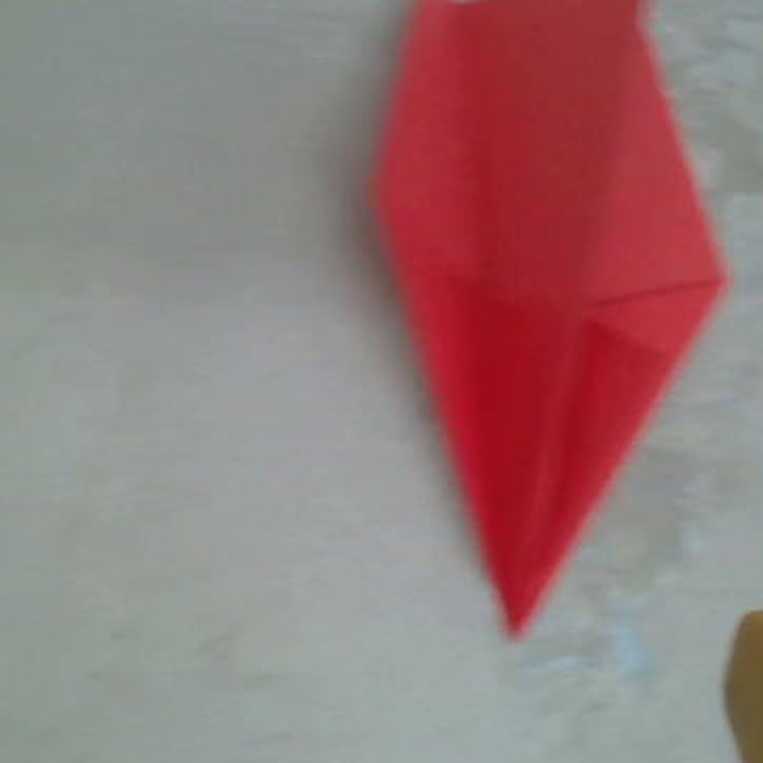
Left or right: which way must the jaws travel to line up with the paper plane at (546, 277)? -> Right.
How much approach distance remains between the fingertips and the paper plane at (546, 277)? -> 0.162 meters.
